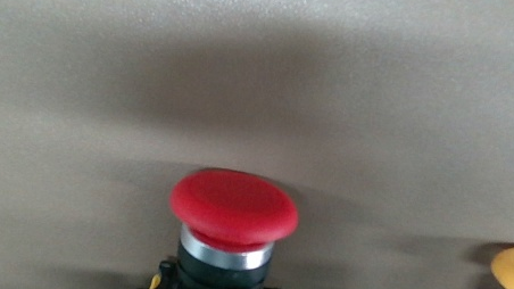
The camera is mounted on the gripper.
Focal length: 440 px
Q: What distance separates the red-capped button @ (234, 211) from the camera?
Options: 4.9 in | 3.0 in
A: 4.9 in
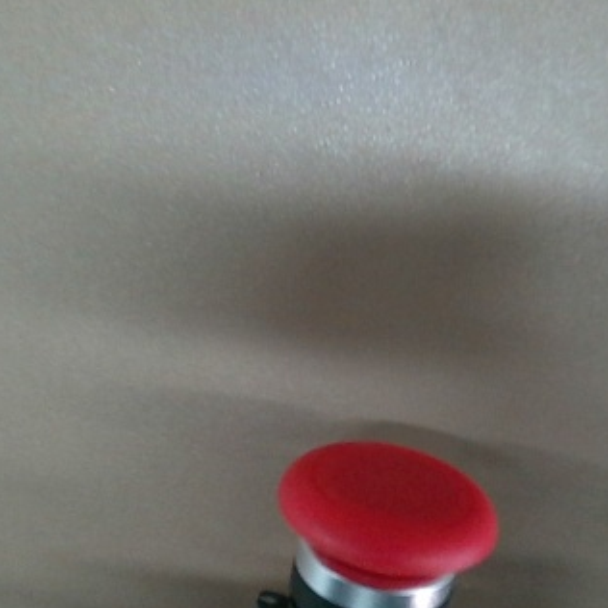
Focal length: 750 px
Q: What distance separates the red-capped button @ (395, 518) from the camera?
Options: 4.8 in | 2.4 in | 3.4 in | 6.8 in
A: 4.8 in
